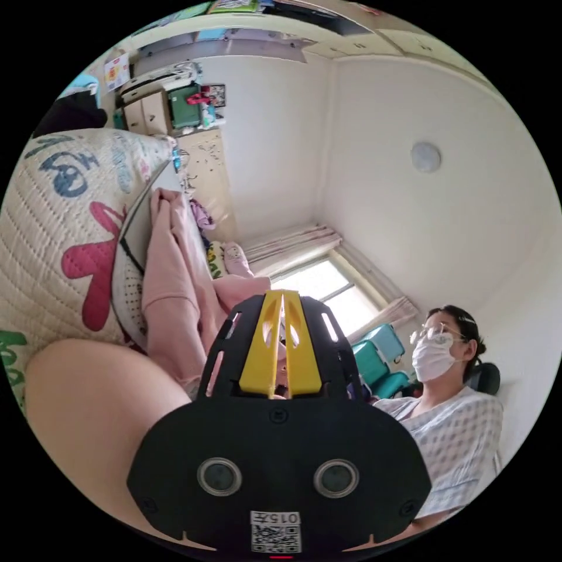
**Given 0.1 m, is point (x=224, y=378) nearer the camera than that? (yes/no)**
yes

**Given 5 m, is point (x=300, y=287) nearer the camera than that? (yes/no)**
yes

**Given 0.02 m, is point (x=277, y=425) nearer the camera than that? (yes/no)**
no

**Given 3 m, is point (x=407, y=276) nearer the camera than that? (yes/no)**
yes

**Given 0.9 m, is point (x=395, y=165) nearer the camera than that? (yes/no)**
no

